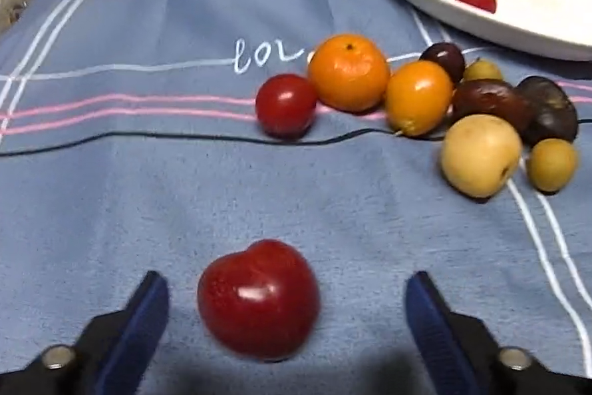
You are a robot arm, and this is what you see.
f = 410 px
If the round white ceramic plate located at x=583, y=21 were pushed directly toward the centre of the photo, which way would it move in the image, right or left? Answer: left
After a vertical flip (top swapped with bottom), which half of the image would the part of the round white ceramic plate located at x=583, y=21 be in, left or right? Answer: right
